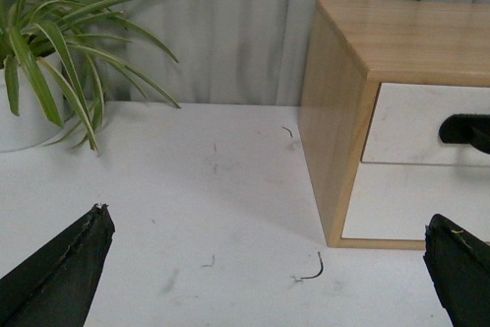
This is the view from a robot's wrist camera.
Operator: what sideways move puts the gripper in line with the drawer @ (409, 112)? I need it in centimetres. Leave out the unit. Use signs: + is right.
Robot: +14.8
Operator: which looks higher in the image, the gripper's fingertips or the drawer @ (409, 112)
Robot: the drawer @ (409, 112)
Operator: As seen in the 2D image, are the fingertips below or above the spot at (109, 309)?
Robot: above
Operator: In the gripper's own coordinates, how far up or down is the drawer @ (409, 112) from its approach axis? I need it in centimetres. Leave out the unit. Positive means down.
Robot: +8.7
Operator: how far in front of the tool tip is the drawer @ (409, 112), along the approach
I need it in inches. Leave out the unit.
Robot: 8.6
